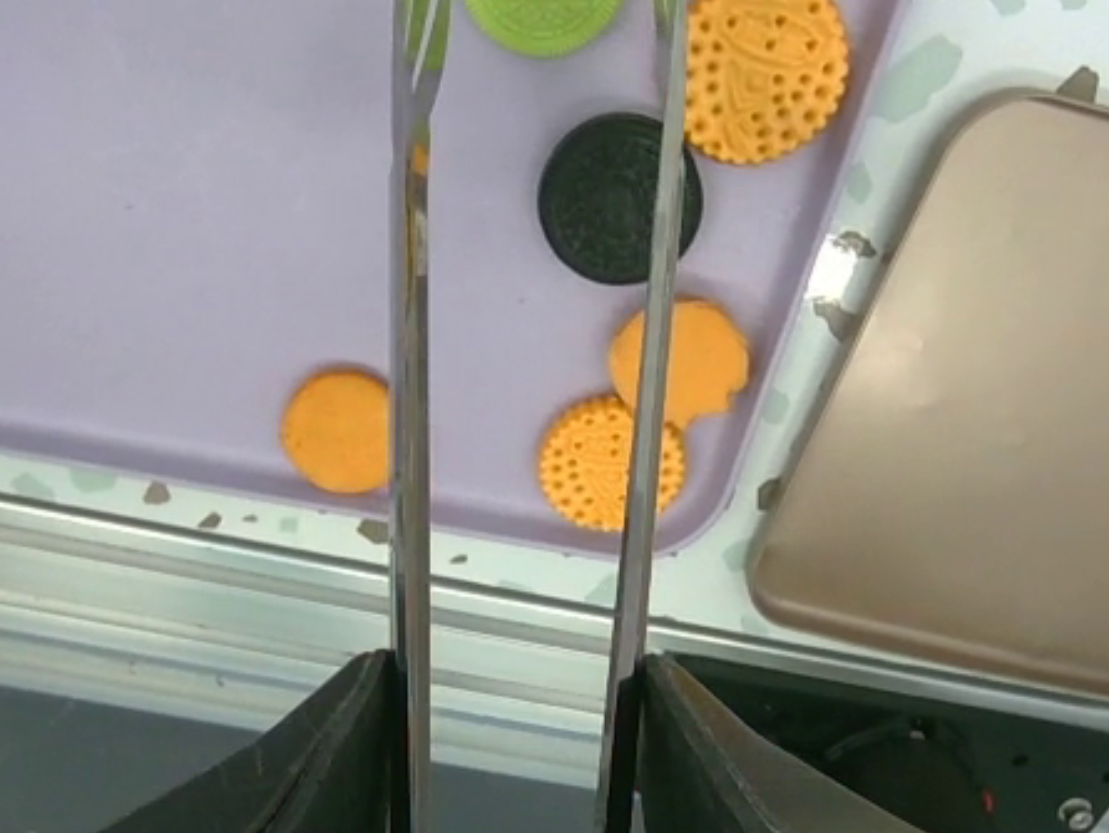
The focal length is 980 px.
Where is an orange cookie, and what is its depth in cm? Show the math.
Position in the image: (767, 38)
Edge pixels: (690, 65), (846, 65)
Span in the image = 846 - 690 = 156 px
Physical span ~ 4.0 cm
Depth = focal length * physical span / span in the image = 980 * 4.0 / 156 = 25.1 cm
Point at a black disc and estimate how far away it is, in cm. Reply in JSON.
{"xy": [595, 187], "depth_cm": 26.9}
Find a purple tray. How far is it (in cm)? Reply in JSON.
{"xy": [70, 187], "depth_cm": 28.3}
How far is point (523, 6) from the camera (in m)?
0.249
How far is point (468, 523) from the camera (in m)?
0.342
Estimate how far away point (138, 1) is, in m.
0.256
